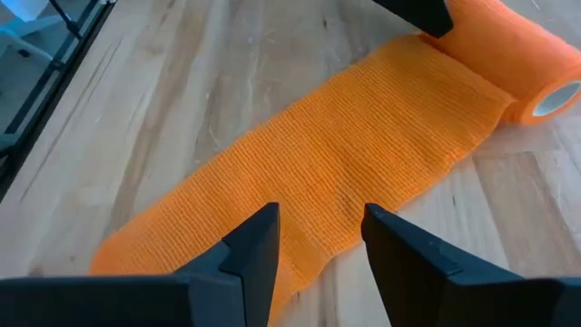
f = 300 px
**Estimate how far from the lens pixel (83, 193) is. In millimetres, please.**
201

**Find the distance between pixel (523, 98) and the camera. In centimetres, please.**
14.9

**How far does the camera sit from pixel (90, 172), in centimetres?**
21.0

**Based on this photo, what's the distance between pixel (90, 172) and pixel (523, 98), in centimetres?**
27.4

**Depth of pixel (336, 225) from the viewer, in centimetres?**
15.5

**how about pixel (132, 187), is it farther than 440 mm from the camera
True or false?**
false

